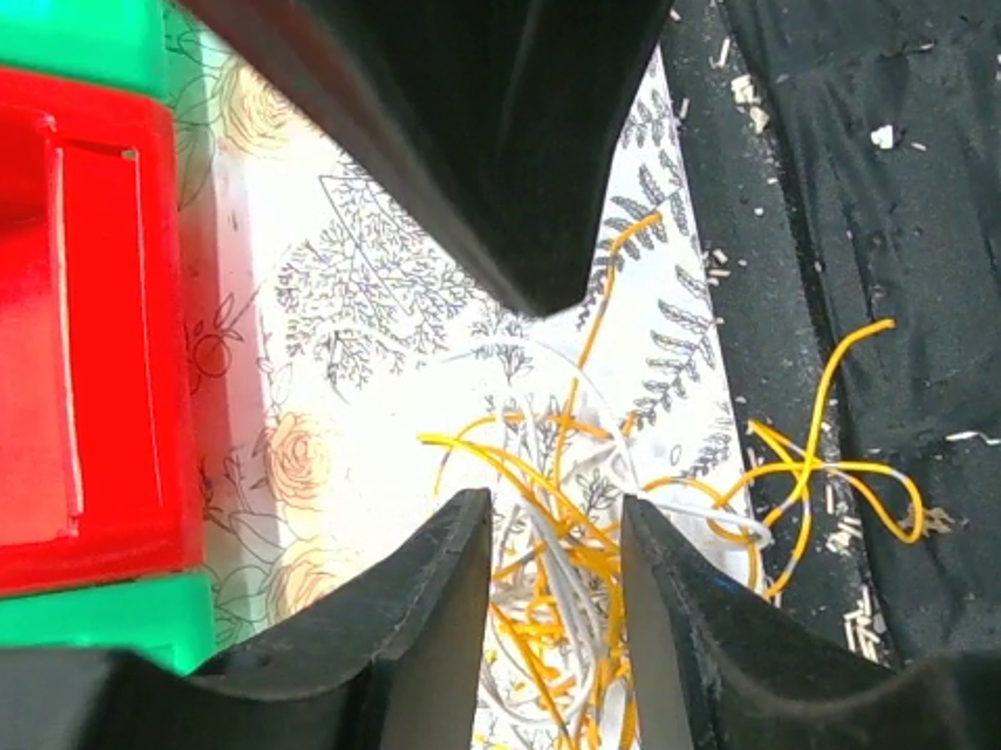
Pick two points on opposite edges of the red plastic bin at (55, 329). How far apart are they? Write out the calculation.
Physical size ≈ 11.9 cm
Edge pixels: (55, 78), (55, 586)
Size in pixels = 586 - 78 = 508 px
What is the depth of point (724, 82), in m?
0.216
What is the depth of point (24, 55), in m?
0.189
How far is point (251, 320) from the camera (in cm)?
23.1
